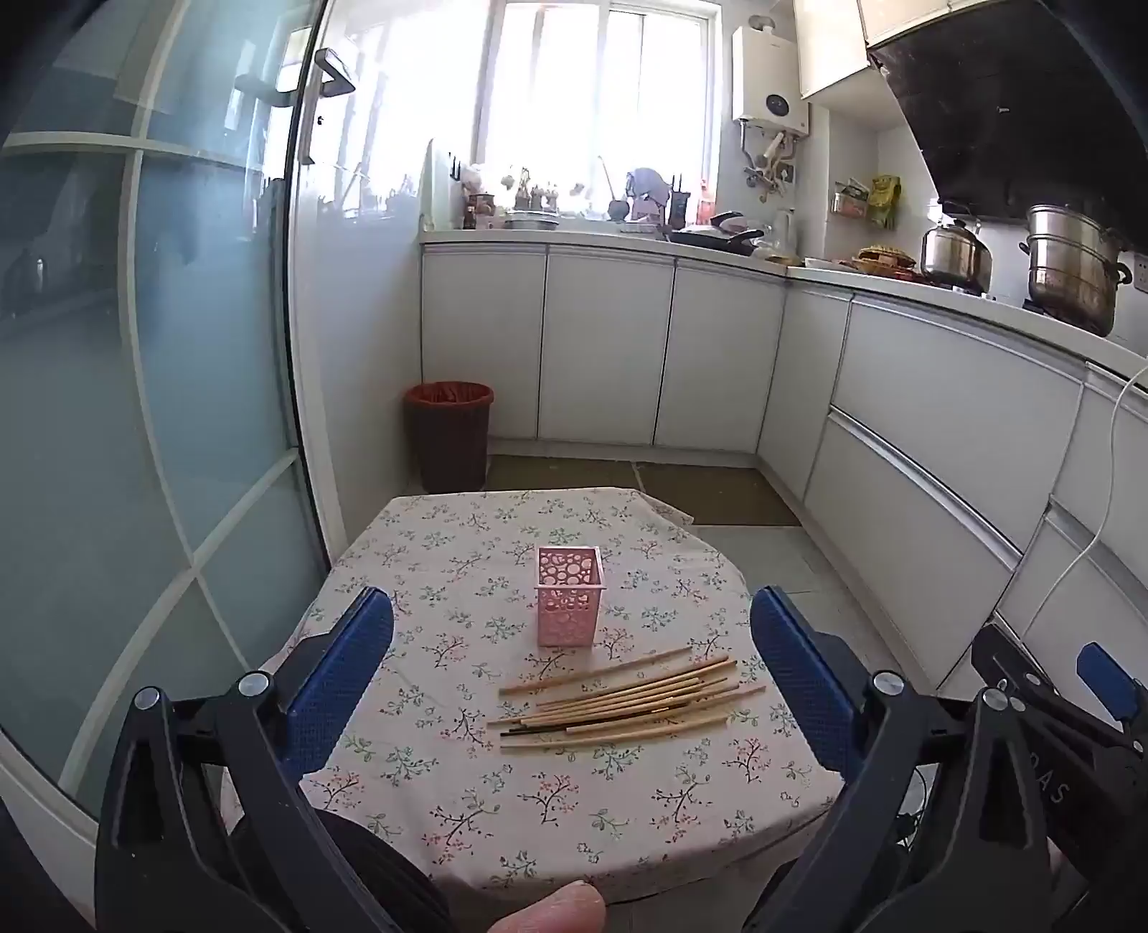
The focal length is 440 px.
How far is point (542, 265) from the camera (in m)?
1.264
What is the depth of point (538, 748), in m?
0.372
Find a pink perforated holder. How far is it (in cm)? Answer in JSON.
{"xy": [575, 616], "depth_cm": 48.1}
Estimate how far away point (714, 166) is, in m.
1.579
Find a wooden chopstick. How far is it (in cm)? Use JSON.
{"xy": [647, 659], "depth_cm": 48.9}
